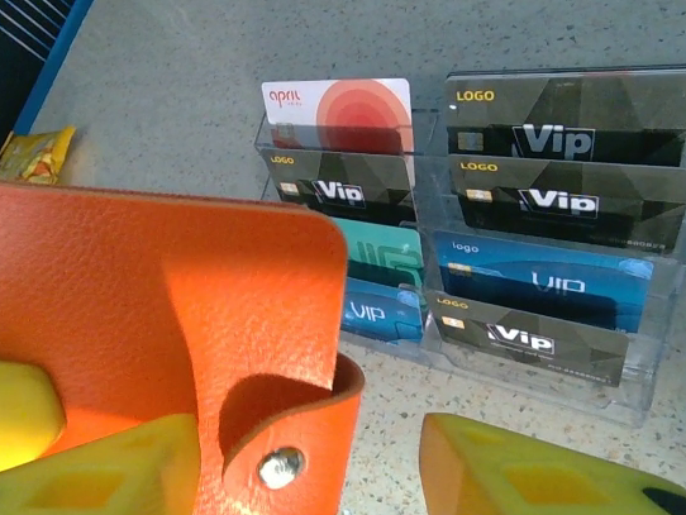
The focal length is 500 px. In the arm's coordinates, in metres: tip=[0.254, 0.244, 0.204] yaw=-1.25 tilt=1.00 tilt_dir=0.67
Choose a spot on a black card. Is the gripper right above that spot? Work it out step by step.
Black card: at (587, 352)
Spot straight below the gripper: (309, 439)
Error right in the picture ≈ 0.054 m
Error up in the picture ≈ 0.046 m
Picture right, in the arm's axes = (cos(yaw), sin(yaw)) = (cos(-1.25), sin(-1.25)) = (0.315, -0.949)
Picture up, in the arm's axes = (-sin(yaw), cos(yaw)) = (0.949, 0.315)
Move = error right × picture right + error up × picture up = 0.054 × (0.315, -0.949) + 0.046 × (0.949, 0.315) = (0.061, -0.037) m
New position = tip + move = (0.254, 0.244) + (0.061, -0.037) = (0.315, 0.207) m
Length of the move = √(0.061² + (-0.037)²) = 0.071 m
Lined up (within 0.02 m)? 0.071 ≥ 0.02, so no
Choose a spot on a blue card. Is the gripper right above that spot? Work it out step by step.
Blue card: at (594, 289)
Spot straight below the gripper: (309, 439)
Error right in the picture ≈ 0.062 m
Error up in the picture ≈ 0.066 m
Picture right, in the arm's axes = (cos(yaw), sin(yaw)) = (cos(-1.25), sin(-1.25)) = (0.315, -0.949)
Picture up, in the arm's axes = (-sin(yaw), cos(yaw)) = (0.949, 0.315)
Move = error right × picture right + error up × picture up = 0.062 × (0.315, -0.949) + 0.066 × (0.949, 0.315) = (0.082, -0.038) m
New position = tip + move = (0.254, 0.244) + (0.082, -0.038) = (0.336, 0.206) m
Length of the move = √(0.082² + (-0.038)²) = 0.090 m
Lined up (within 0.02 m)? 0.090 ≥ 0.02, so no
